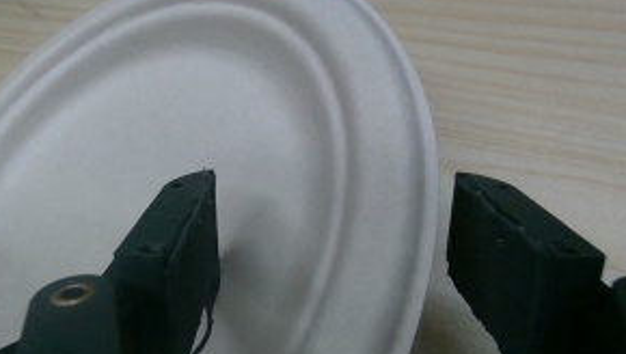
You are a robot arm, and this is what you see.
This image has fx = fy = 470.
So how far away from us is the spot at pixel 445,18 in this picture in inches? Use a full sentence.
The spot at pixel 445,18 sits 6.9 inches from the camera.
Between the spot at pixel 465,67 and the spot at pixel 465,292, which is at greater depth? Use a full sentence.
In terms of distance to the camera, between the spot at pixel 465,67 and the spot at pixel 465,292 the larger belongs to the spot at pixel 465,67.
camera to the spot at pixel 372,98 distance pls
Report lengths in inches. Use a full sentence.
The spot at pixel 372,98 has a depth from the camera of 5.1 inches.
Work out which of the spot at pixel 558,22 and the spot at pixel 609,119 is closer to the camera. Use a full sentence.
Of the spot at pixel 558,22 and the spot at pixel 609,119, the camera is closer to the spot at pixel 609,119.
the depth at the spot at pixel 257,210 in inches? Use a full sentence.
The camera is separated from the spot at pixel 257,210 by 5.4 inches.
